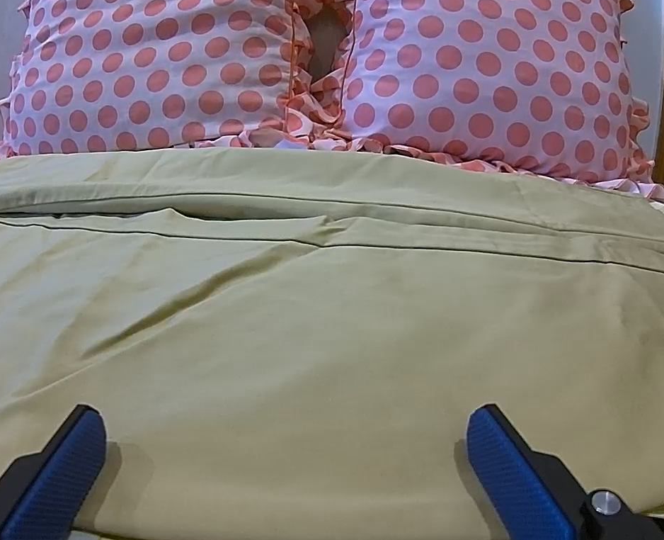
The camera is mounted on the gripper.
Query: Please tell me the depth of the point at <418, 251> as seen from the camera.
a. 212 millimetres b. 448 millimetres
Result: a
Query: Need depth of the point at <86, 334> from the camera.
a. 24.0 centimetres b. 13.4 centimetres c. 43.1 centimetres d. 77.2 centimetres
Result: b
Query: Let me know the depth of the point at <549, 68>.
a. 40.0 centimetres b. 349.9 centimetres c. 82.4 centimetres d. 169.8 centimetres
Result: a
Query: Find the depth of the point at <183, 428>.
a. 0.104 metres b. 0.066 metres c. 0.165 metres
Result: a
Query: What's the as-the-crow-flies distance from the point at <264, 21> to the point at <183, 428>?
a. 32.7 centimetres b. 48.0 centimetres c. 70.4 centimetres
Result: b
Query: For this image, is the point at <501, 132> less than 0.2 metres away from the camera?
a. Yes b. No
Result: b
